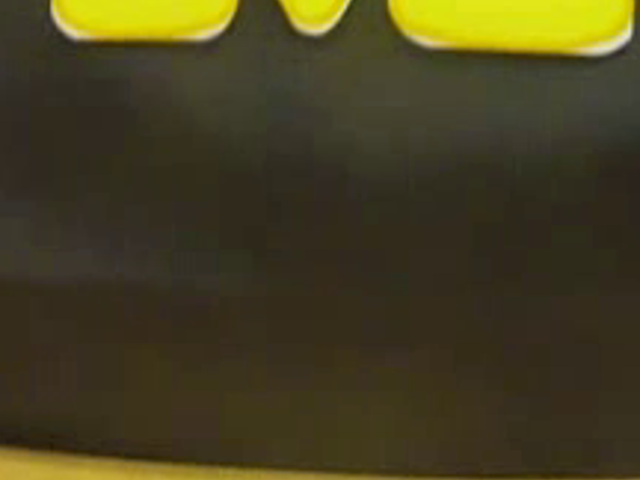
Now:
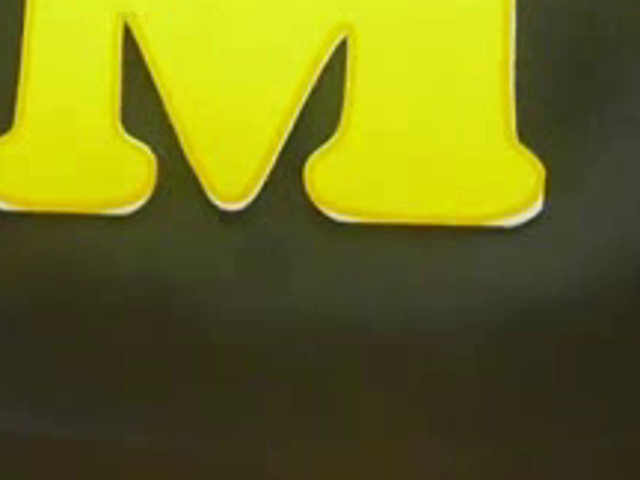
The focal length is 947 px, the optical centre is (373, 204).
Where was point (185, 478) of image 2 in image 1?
[257, 332]
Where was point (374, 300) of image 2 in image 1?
[457, 138]
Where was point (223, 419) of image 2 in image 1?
[299, 265]
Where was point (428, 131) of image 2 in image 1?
out of view
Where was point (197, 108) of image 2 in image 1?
out of view
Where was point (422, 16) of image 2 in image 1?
out of view
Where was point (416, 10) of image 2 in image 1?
out of view
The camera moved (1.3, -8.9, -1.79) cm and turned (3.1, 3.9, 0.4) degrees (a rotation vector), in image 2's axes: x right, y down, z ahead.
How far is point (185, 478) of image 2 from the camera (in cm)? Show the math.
In image 1: (257, 332)
Lens distortion: too large to triangulate
Depth ≈ 65.4 cm
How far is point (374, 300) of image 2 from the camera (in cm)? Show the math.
In image 1: (457, 138)
Lens distortion: too large to triangulate
Depth ≈ 62.9 cm
